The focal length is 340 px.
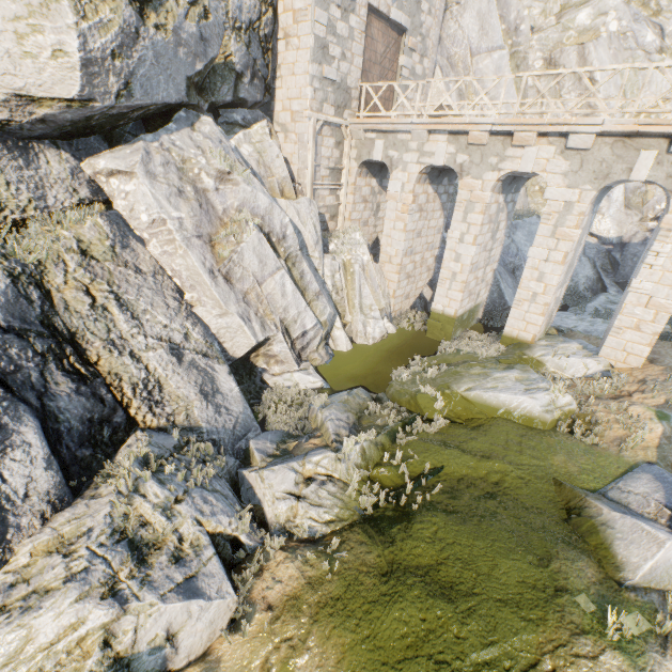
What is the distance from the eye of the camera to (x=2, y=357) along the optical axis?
579cm

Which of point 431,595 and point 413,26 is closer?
point 431,595

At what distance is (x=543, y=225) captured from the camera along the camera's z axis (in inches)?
447

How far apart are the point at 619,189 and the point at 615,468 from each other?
21.6 metres

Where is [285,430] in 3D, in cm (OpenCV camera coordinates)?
(-140, 263, 952)

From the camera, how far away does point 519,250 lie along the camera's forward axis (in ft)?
67.8

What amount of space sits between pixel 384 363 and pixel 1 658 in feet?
36.9

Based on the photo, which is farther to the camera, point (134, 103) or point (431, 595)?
point (134, 103)

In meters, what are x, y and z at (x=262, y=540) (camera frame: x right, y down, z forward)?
(-1.43, 3.97, 6.62)

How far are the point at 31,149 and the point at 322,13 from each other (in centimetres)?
1037

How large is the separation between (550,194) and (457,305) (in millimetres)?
4848

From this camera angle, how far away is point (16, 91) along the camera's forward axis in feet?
22.7

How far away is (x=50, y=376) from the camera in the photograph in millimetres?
6324

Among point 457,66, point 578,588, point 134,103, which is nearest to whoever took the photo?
point 578,588

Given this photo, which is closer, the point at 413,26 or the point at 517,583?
the point at 517,583

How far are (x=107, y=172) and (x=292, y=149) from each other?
25.1 feet

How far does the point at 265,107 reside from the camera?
47.0 feet

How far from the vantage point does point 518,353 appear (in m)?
12.1

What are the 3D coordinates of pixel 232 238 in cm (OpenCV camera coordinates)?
(-302, -282, 996)

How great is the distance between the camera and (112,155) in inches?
340

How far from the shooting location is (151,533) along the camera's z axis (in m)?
5.54

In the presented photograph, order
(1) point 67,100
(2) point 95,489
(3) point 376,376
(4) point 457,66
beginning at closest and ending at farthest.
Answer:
(2) point 95,489 < (1) point 67,100 < (3) point 376,376 < (4) point 457,66

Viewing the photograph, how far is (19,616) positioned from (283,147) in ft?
50.2
